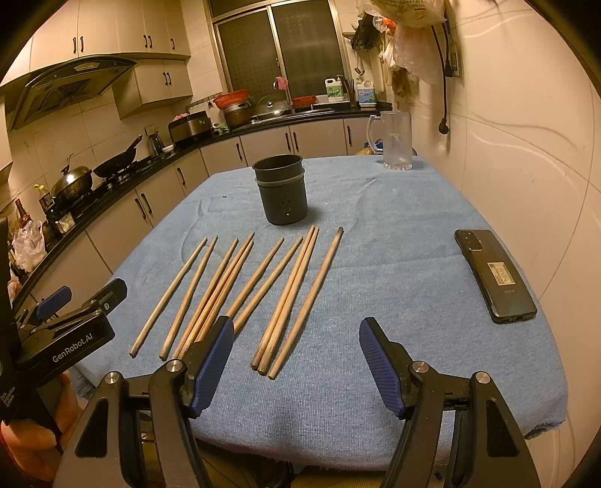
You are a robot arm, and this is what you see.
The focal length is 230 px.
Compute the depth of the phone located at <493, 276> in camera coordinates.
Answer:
0.203 m
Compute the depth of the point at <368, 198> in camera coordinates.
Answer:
0.411 m
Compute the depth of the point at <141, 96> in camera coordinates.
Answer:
1.078 m
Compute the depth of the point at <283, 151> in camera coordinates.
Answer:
1.501 m
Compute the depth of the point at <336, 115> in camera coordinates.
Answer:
1.294 m
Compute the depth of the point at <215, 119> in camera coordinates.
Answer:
1.830 m
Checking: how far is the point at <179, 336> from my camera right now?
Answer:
0.231 m
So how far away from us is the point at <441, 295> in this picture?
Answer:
0.215 m
